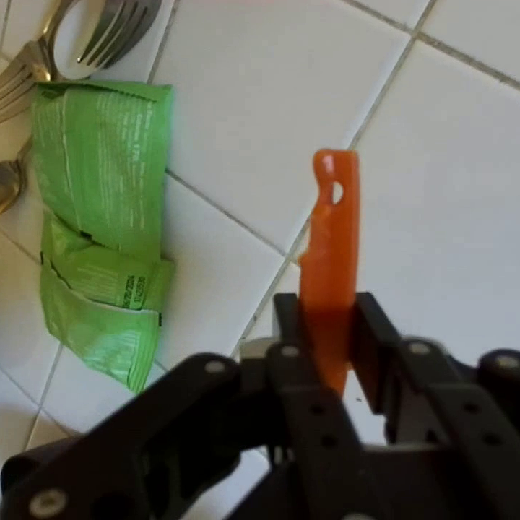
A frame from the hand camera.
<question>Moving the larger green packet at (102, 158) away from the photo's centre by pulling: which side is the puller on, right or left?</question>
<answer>left</answer>
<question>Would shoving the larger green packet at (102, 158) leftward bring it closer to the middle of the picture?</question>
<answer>no</answer>
